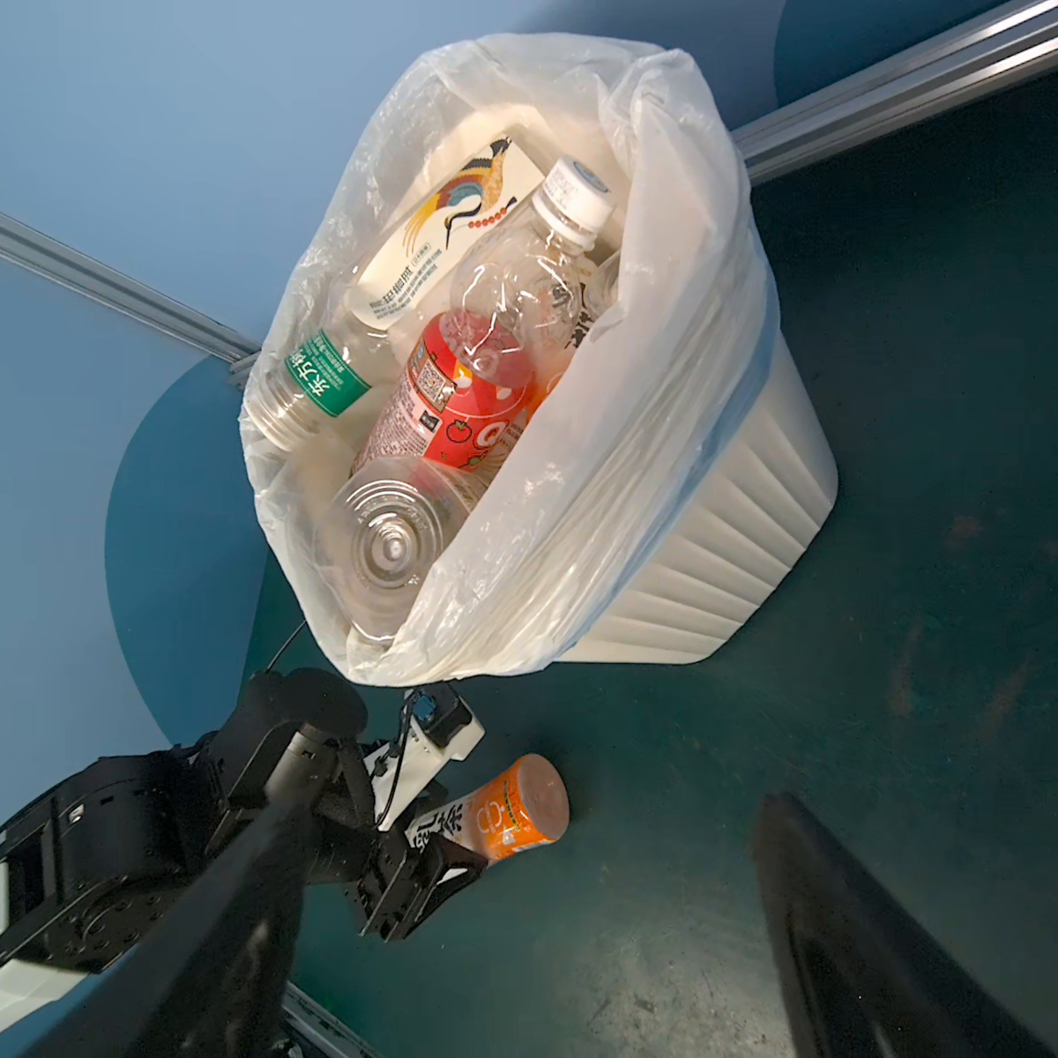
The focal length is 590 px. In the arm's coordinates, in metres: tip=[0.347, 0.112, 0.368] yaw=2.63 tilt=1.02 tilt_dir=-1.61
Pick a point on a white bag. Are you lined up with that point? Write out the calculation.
White bag: pixel (625, 438)
Where the gripper would land, going straight down: (865, 795)
Gap right in the image ≈ -0.010 m
Gap up in the image ≈ 0.104 m
Image right, in the arm's axes = (cos(yaw), sin(yaw)) = (cos(2.63), sin(2.63)) = (-0.872, 0.490)
Image up, in the arm's axes = (-sin(yaw), cos(yaw)) = (-0.490, -0.872)
Move = gap right × image right + gap up × image up = -0.010 × (-0.872, 0.490) + 0.104 × (-0.490, -0.872) = (-0.042, -0.096) m
Target = tip + move = (0.347, 0.112) + (-0.042, -0.096) = (0.305, 0.016) m
Distance to move = √((-0.042)² + (-0.096)²) = 0.105 m
Lined up (within 0.02 m)? 0.105 ≥ 0.02, so no
